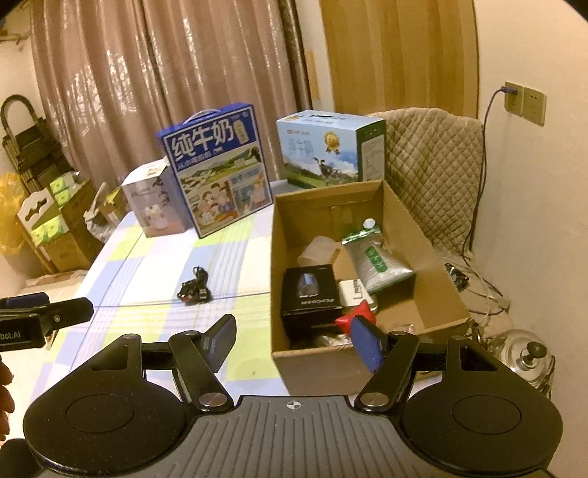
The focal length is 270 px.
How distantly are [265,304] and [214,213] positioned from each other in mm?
295

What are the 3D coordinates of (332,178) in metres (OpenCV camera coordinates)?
(0.099, -0.190, 0.659)

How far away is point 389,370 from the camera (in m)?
0.07

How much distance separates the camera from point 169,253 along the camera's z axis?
64.3cm

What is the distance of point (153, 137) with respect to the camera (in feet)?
4.90

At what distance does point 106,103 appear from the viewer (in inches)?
50.16

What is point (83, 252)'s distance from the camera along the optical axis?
3.668ft

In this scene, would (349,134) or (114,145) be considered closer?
(349,134)

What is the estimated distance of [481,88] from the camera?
0.61 m

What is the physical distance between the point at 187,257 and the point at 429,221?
2.477 ft

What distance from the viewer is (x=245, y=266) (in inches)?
22.22

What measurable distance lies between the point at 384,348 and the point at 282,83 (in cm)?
152.7

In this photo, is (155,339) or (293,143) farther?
(293,143)

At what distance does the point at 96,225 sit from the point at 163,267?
2.895ft

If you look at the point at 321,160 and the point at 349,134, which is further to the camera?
the point at 321,160

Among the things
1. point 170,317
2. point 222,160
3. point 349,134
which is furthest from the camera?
point 222,160

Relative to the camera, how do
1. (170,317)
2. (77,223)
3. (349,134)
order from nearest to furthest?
(170,317)
(349,134)
(77,223)

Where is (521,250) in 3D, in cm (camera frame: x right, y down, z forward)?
(67.8, -1.4, 60.8)

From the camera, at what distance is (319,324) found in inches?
14.34

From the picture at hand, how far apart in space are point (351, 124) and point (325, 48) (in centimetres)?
29.4

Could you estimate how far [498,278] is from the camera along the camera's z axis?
0.74m

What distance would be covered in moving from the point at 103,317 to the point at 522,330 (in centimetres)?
97.6

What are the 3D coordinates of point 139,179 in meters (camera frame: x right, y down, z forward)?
(-0.386, -0.191, 0.599)
